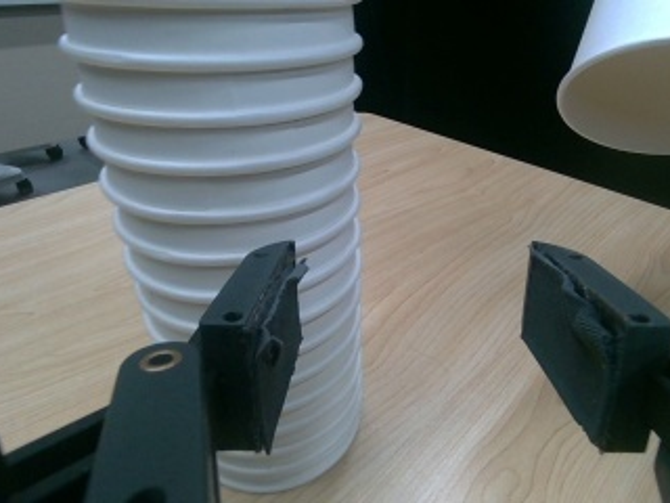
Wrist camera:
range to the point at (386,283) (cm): 33.1
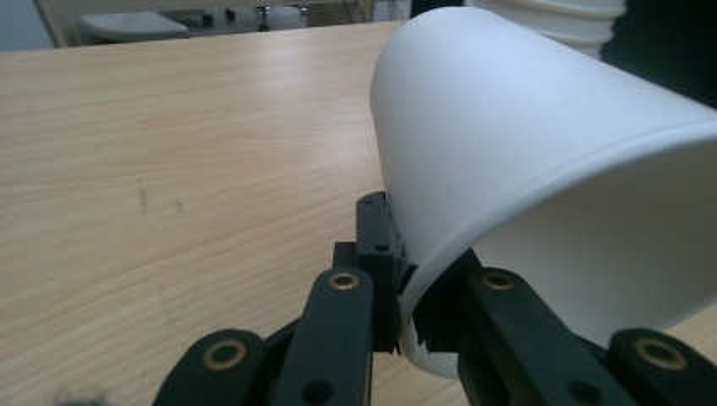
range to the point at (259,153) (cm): 30.1
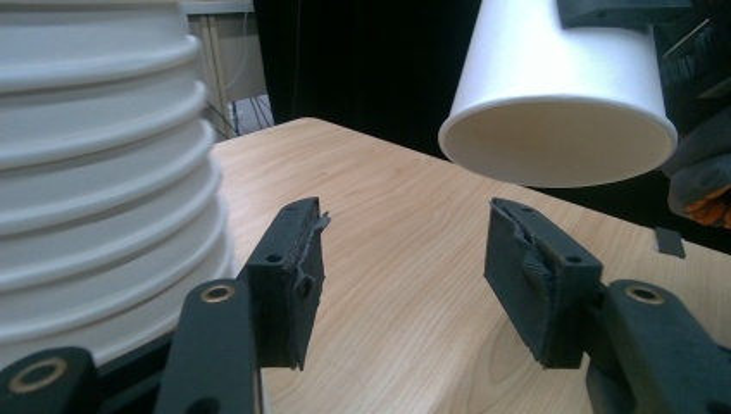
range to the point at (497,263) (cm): 10.4
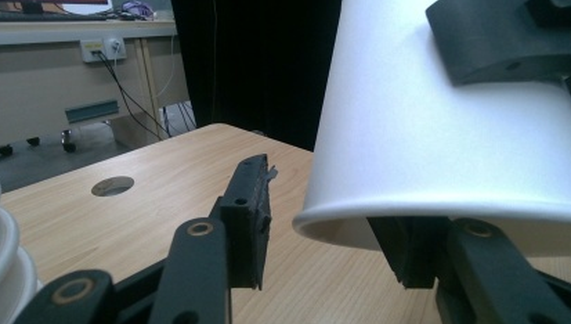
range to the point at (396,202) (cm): 8.4
